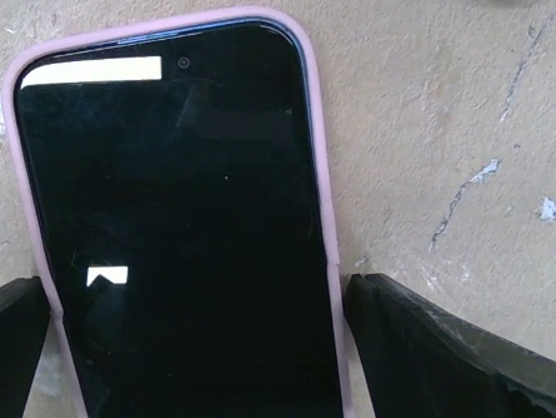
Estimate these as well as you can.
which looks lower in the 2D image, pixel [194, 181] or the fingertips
The fingertips are lower in the 2D image.
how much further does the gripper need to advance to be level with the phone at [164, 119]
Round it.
About 1 inch.
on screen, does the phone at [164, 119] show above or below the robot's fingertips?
In the image, the phone at [164, 119] is above the robot's fingertips.
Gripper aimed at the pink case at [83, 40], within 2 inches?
Nope.
